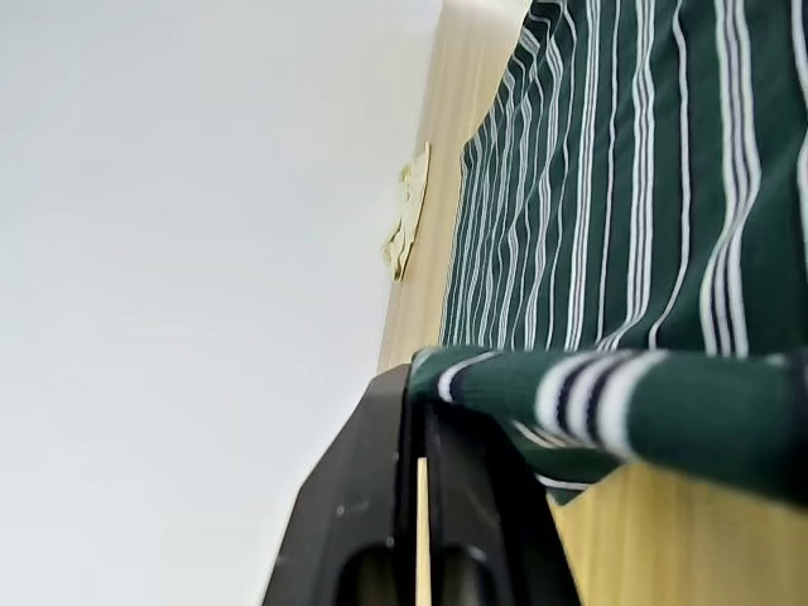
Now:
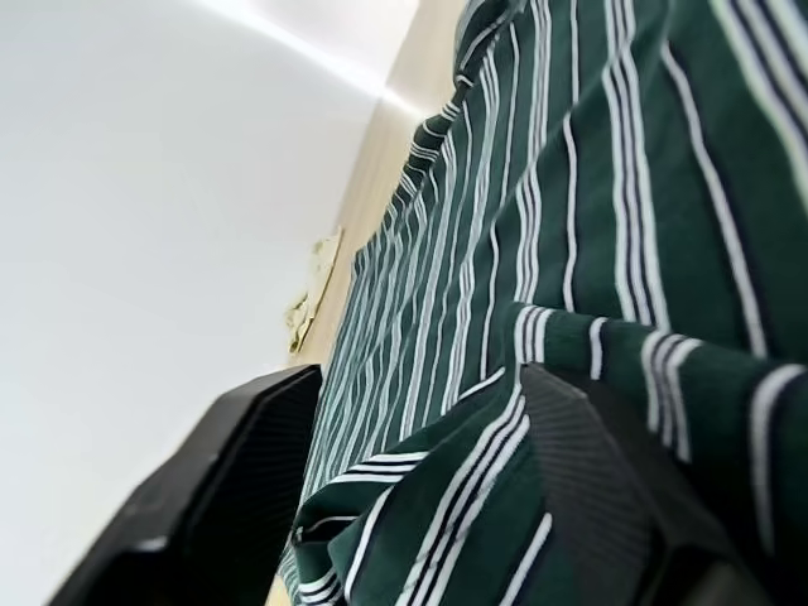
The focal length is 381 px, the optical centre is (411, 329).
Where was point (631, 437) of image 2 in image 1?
on the gripper
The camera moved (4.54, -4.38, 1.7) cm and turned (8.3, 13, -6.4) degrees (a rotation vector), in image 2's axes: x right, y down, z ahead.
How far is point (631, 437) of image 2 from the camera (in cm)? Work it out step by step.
Same point in image 1: it moves with the camera, so can't triangulate
Depth ≈ 6.2 cm
